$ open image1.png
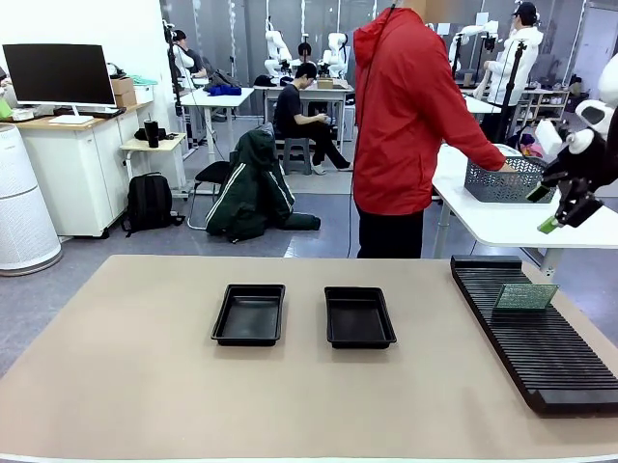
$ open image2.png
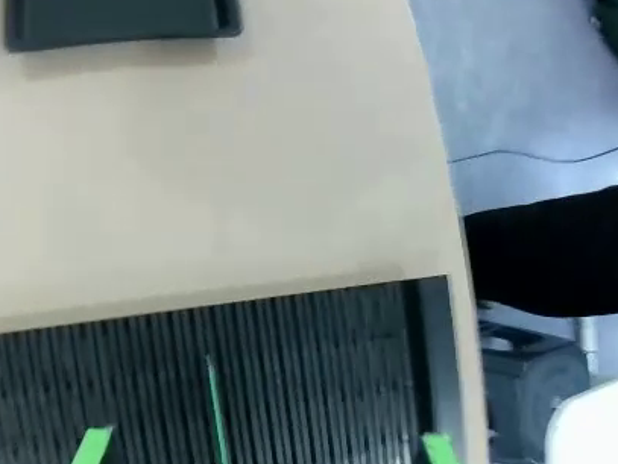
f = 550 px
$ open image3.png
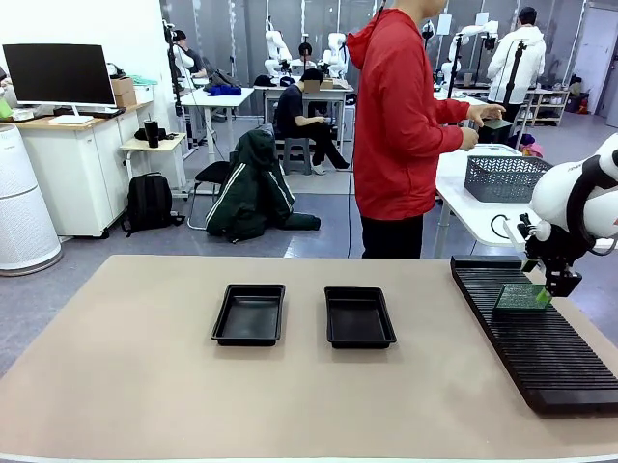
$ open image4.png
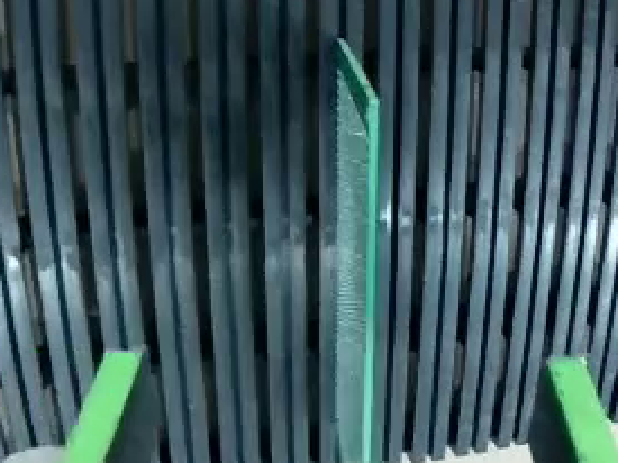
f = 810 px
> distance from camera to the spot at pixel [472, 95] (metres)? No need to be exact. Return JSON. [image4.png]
{"value_m": 0.22}
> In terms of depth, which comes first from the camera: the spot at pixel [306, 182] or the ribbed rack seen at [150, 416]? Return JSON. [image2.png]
{"value": "ribbed rack seen at [150, 416]"}
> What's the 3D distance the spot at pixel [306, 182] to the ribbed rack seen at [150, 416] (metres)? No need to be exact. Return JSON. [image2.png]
{"value_m": 0.23}
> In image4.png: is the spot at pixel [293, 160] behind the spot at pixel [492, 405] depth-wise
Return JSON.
{"value": false}
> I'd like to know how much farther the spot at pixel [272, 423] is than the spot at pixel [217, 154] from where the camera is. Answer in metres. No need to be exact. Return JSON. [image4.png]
{"value_m": 0.04}
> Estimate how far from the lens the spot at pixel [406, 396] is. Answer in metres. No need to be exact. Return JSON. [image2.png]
{"value_m": 0.43}
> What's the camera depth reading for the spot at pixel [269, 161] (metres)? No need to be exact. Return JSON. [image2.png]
{"value_m": 0.45}
